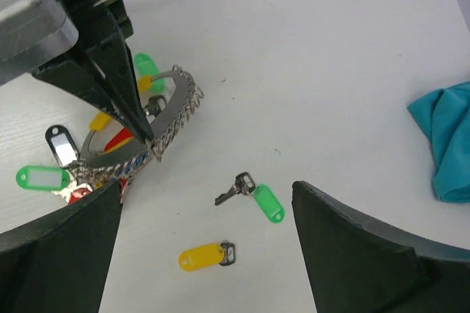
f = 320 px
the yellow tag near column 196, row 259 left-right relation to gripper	left
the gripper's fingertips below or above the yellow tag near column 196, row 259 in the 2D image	above
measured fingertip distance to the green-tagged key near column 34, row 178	226 mm
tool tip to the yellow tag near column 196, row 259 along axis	35 mm
